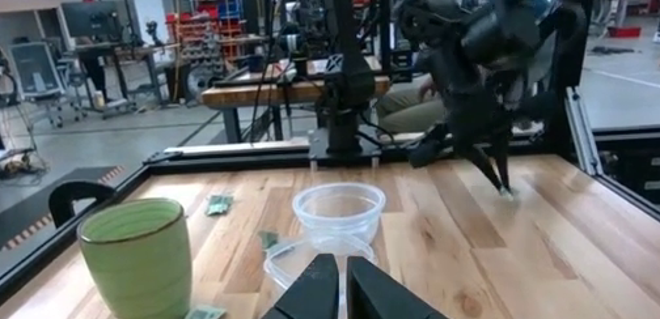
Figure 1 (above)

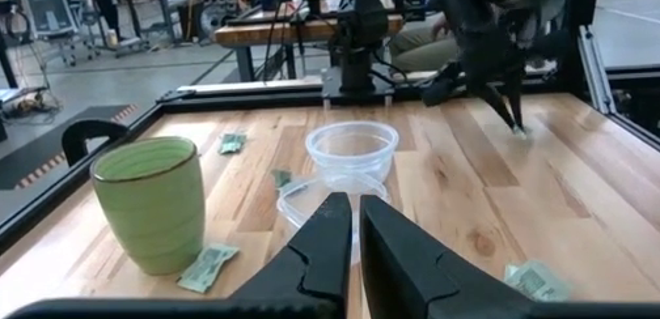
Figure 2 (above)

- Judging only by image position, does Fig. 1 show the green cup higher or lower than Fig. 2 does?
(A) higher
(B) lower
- (B) lower
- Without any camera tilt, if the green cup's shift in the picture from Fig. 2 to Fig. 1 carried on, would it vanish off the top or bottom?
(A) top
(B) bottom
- (B) bottom
